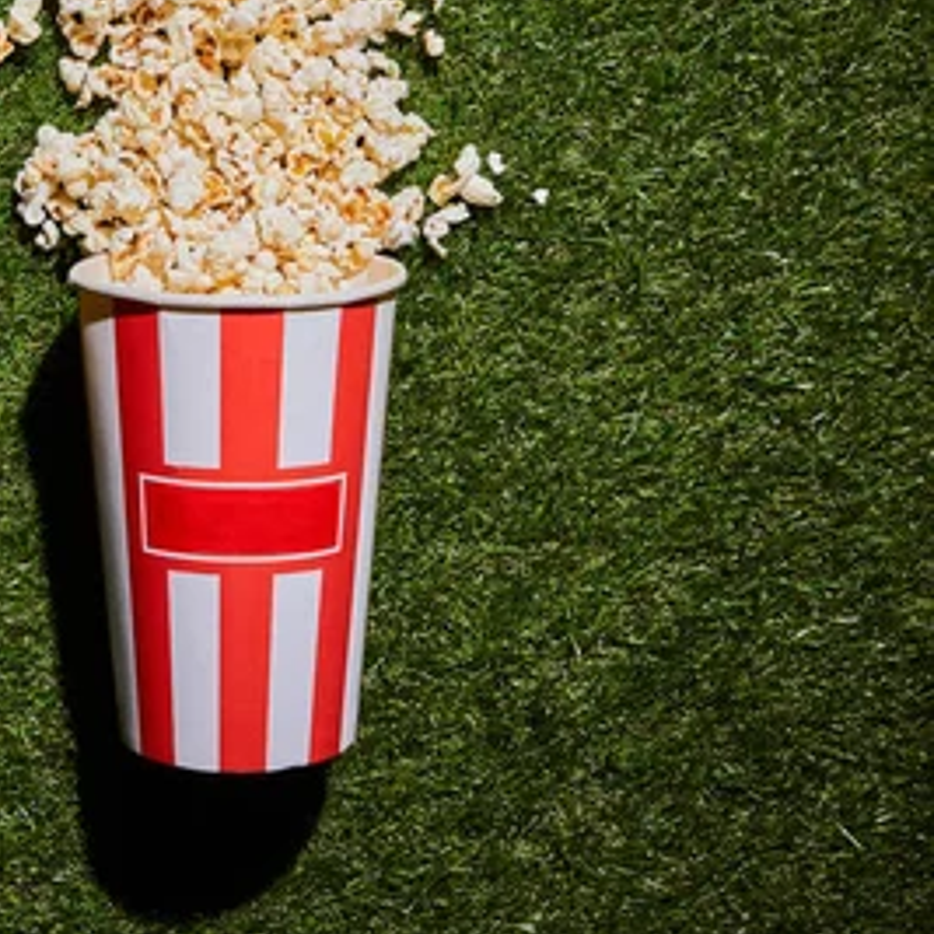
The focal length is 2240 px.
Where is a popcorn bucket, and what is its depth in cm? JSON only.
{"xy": [236, 512], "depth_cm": 74.1}
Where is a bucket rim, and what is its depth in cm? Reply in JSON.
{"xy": [341, 295], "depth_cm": 73.0}
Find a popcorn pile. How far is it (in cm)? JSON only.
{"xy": [229, 99], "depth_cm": 82.0}
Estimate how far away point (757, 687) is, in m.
0.879
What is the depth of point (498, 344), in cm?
86.5
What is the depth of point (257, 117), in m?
0.818
